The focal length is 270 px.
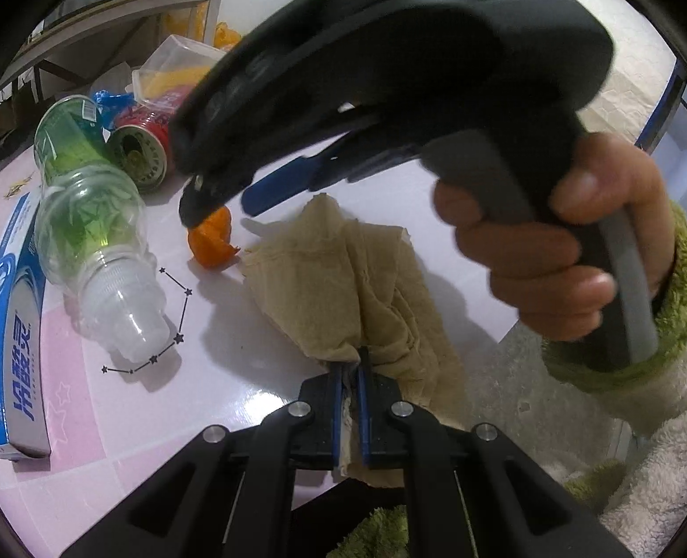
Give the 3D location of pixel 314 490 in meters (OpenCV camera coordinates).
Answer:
(-0.013, 0.092, 0.092)

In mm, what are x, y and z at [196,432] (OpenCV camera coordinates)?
(-65, 66, 92)

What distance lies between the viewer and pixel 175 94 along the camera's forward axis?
0.466ft

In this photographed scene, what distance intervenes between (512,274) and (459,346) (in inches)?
3.49

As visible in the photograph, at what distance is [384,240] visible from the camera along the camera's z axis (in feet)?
0.505

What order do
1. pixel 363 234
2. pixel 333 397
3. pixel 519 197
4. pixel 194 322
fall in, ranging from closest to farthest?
pixel 519 197
pixel 333 397
pixel 194 322
pixel 363 234

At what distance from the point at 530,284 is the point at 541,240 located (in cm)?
2.0

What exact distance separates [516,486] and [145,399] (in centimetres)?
14.7

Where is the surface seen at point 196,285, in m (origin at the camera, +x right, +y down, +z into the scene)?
(-0.081, 0.003, 0.134)

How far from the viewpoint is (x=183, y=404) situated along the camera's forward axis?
9.8cm

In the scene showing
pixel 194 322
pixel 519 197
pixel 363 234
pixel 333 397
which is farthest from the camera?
pixel 363 234

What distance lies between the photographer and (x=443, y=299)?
17.5 centimetres

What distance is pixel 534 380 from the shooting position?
746mm

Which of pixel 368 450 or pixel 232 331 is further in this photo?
pixel 232 331

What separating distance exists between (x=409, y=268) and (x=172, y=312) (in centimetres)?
13.5

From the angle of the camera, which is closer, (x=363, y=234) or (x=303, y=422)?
(x=303, y=422)

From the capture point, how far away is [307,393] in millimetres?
91

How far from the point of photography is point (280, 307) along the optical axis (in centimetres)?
13.1

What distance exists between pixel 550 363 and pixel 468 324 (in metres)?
0.071

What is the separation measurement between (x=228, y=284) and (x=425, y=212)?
17.5cm

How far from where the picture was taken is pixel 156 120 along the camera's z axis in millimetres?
130

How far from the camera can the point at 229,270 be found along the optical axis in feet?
0.474
